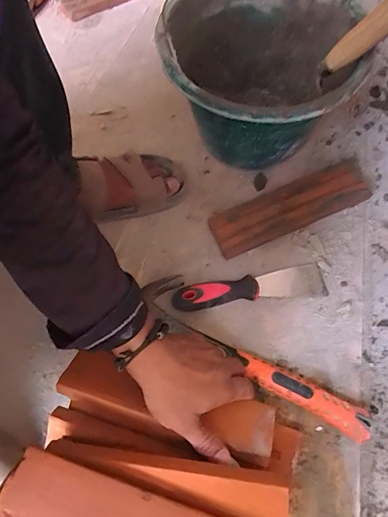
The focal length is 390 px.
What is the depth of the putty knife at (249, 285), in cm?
50.6
